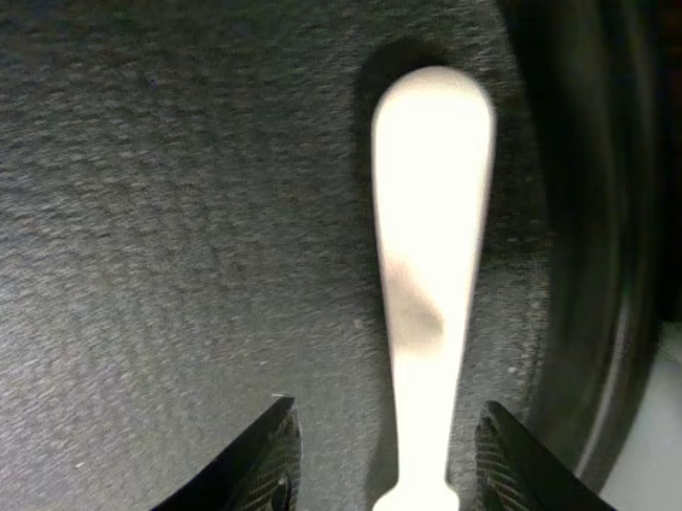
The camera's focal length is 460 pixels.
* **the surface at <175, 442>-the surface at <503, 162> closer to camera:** The surface at <503, 162>.
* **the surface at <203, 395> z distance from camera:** 118 millimeters.
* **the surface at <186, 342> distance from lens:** 110 millimeters.
